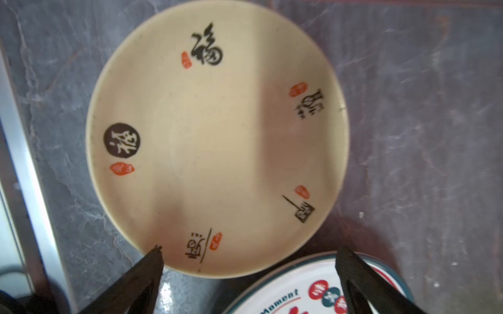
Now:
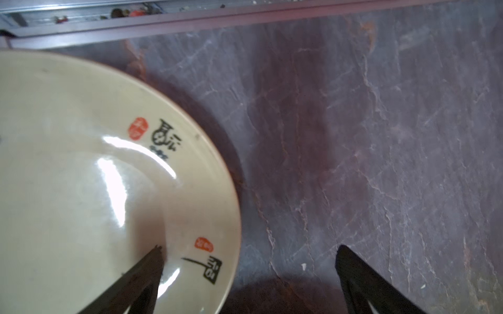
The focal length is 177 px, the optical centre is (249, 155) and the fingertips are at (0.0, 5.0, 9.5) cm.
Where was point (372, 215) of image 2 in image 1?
[421, 184]
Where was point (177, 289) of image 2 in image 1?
[269, 216]
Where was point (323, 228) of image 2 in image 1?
[381, 185]
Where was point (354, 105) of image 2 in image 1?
[422, 84]
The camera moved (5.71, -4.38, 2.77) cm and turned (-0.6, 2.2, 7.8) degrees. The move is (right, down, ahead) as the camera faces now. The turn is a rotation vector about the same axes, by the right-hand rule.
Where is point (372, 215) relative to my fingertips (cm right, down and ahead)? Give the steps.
In image 1: (421, 184)
Lens distortion: small
Corrected for the turn = (421, 184) rotated by (0.6, -2.2, -7.8) degrees = (410, 159)
Disparity in y = 159 - 215 = -56 px
Pixels from centre = 159 - 155 = 4 px
Depth = (focal length × move down - pixels from centre × move ahead) / disparity = (177 × (-4.38) - 4 × 2.77) / (-56) = (-775.26 - 11.08) / (-56) = -786.34 / (-56) = 14.0 cm
Right of the camera ≈ 9.7 cm
Down from the camera ≈ 4.4 cm
Offset = (right, down, depth) - fingertips = (9.7, 4.4, 14.0) - (0.0, 5.0, 9.5) = (9.7, -0.6, 4.5) cm
Is that point where the fingertips would close? no
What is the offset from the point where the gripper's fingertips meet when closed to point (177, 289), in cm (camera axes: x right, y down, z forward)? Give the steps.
In image 1: (269, 216)
Lens distortion: small
Corrected for the turn = (269, 216) rotated by (0.6, -2.2, -7.8) degrees = (270, 211)
Disparity in x = 270 - 177 = 93 px
Pixels from centre = 270 - 249 = 21 px
Depth = (focal length × move right - pixels from centre × move ahead) / disparity = (177 × 5.71 - 21 × 2.77) / 93 = (1010.67 - 58.17) / 93 = 952.5 / 93 = 10.2 cm
Right of the camera ≈ -4.2 cm
Down from the camera ≈ 7.2 cm
Offset = (right, down, depth) - fingertips = (-4.2, 7.2, 10.2) - (0.0, 5.0, 9.5) = (-4.2, 2.2, 0.7) cm
Is that point where the fingertips would close? no
